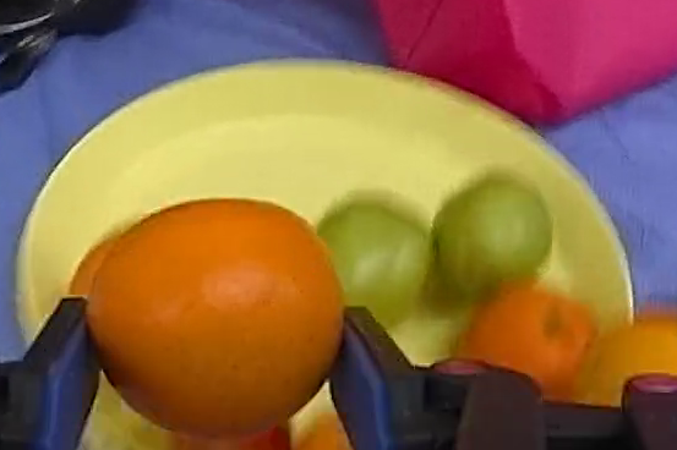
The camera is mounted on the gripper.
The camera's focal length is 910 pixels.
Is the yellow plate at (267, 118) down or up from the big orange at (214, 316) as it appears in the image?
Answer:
up
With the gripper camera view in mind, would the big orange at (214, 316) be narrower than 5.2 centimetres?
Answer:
yes
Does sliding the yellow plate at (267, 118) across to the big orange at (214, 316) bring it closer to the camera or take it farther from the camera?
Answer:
closer
